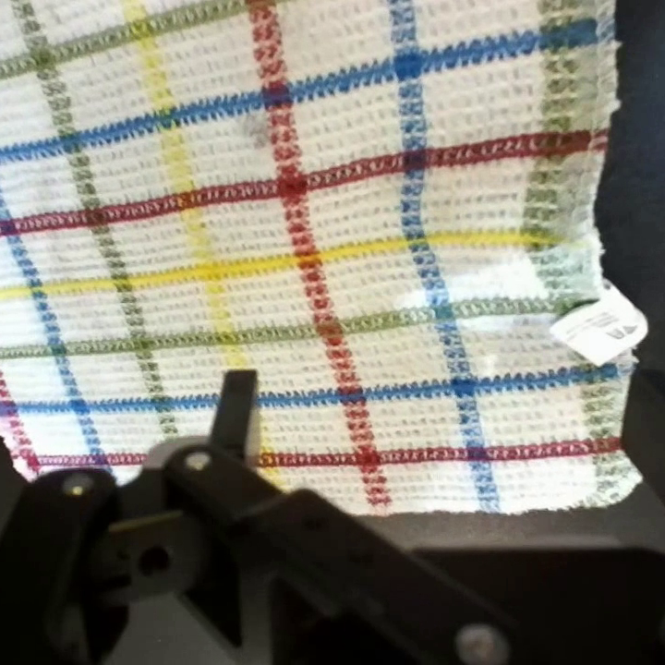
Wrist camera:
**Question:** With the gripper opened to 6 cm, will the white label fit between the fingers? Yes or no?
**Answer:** Yes.

